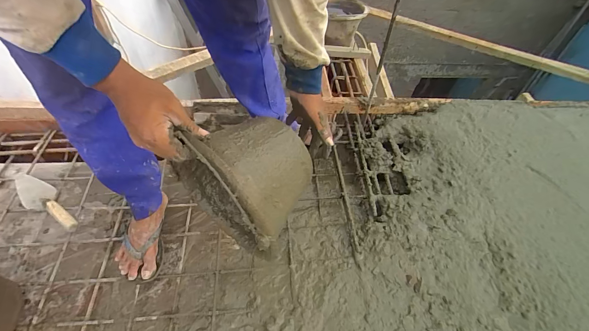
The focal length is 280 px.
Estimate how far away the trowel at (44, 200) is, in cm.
80.0
